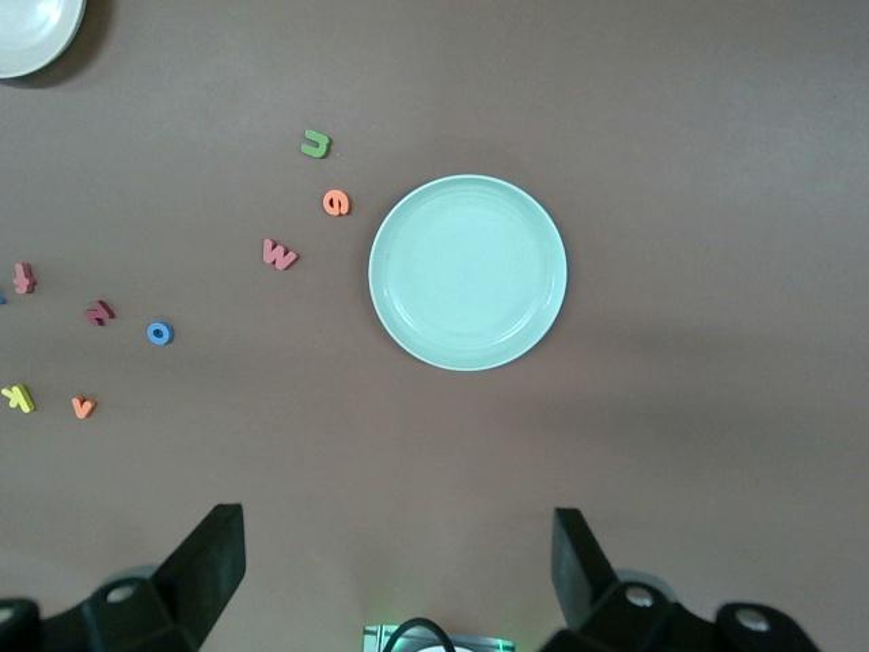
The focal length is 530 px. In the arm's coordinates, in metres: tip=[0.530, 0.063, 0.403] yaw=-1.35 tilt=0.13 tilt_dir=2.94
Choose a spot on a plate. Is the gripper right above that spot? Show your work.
Plate: pixel (469, 261)
Spot straight below the gripper: (443, 296)
Gap right in the image ≈ 0.027 m
Gap up in the image ≈ 0.036 m
Image right, in the arm's axes = (cos(yaw), sin(yaw)) = (cos(-1.35), sin(-1.35)) = (0.219, -0.976)
Image up, in the arm's axes = (-sin(yaw), cos(yaw)) = (0.976, 0.219)
Move = gap right * image right + gap up * image up = 0.027 * (0.219, -0.976) + 0.036 * (0.976, 0.219) = (0.041, -0.018) m
New position = tip + move = (0.530, 0.063) + (0.041, -0.018) = (0.571, 0.045) m
Length of the move = sqrt(0.041^2 + (-0.018)^2) = 0.045 m
Lined up (within 0.02 m)? 0.045 >= 0.02, so no
